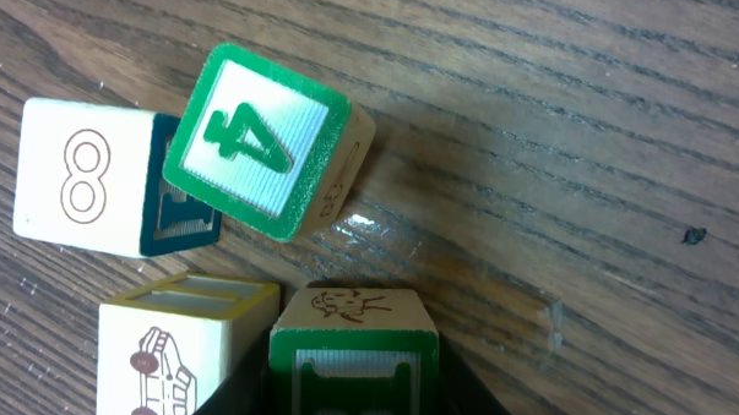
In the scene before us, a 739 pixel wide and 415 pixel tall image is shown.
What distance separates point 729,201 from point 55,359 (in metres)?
0.18

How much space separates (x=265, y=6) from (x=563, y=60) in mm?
75

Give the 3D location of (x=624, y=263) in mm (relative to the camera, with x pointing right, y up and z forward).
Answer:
(59, -13, 92)

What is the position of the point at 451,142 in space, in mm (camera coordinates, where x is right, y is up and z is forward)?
(20, 16, 97)

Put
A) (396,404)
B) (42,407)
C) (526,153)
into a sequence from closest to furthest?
(396,404) → (526,153) → (42,407)

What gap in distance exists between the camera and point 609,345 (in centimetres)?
9.4

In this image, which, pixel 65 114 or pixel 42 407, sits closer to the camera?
pixel 65 114

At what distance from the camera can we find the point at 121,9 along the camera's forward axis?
0.11 metres

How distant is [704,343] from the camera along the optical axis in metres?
0.09

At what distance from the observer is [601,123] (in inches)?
3.60

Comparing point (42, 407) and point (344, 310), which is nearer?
point (344, 310)

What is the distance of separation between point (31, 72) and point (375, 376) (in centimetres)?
13.0

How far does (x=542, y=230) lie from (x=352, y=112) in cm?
5.5

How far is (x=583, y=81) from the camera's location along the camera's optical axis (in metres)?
0.09

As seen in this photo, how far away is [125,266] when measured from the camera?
11.3 cm

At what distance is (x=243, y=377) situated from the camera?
0.07 metres

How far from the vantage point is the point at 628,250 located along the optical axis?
92mm

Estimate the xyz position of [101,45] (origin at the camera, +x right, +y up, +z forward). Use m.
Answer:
(-0.076, 0.046, 0.111)

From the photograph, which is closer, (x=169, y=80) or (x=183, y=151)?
(x=183, y=151)

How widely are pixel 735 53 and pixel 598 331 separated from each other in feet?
0.23

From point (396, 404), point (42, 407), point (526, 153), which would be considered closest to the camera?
point (396, 404)

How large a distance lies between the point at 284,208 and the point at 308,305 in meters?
0.02

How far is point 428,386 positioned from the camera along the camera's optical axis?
72mm
